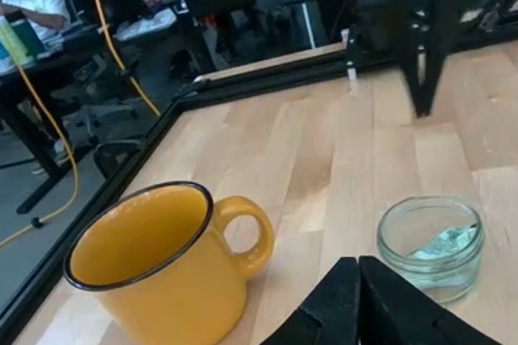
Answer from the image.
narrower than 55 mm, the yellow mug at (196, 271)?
No.
